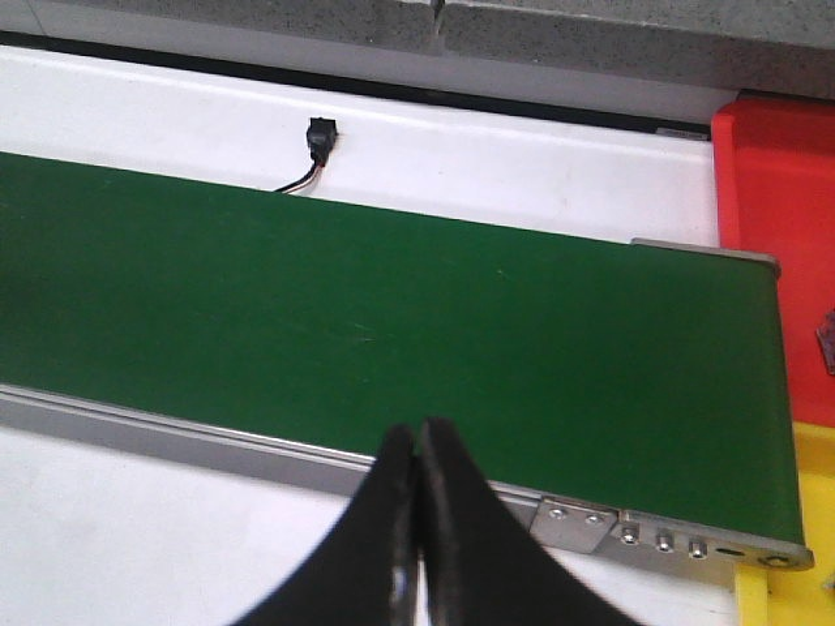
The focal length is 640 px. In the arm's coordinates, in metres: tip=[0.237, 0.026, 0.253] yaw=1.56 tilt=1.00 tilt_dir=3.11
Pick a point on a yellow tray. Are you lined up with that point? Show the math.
Yellow tray: at (773, 599)
Where the gripper would land if lowered vertically: below the image
Gap right in the image: about 0.172 m
Gap up in the image: about 0.025 m
Image right, in the arm's axes = (cos(yaw), sin(yaw)) = (cos(1.56), sin(1.56)) = (0.011, 1.000)
Image up, in the arm's axes = (-sin(yaw), cos(yaw)) = (-1.000, 0.011)
Move = gap right * image right + gap up * image up = 0.172 * (0.011, 1.000) + 0.025 * (-1.000, 0.011) = (-0.023, 0.172) m
Goal = tip + move = (0.237, 0.026) + (-0.023, 0.172) = (0.214, 0.198) m
Distance to move = sqrt((-0.023)^2 + 0.172^2) = 0.174 m
Lined up (within 0.02 m)? 0.174 >= 0.02, so no
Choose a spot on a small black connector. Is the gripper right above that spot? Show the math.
Small black connector: at (322, 133)
Where the gripper would land if lowered vertically: below the image
Gap right in the image: about -0.070 m
Gap up in the image: about 0.353 m
Image right, in the arm's axes = (cos(yaw), sin(yaw)) = (cos(1.56), sin(1.56)) = (0.011, 1.000)
Image up, in the arm's axes = (-sin(yaw), cos(yaw)) = (-1.000, 0.011)
Move = gap right * image right + gap up * image up = -0.070 * (0.011, 1.000) + 0.353 * (-1.000, 0.011) = (-0.354, -0.066) m
Goal = tip + move = (0.237, 0.026) + (-0.354, -0.066) = (-0.117, -0.040) m
Distance to move = sqrt((-0.354)^2 + (-0.066)^2) = 0.360 m
Lined up (within 0.02 m)? 0.360 >= 0.02, so no
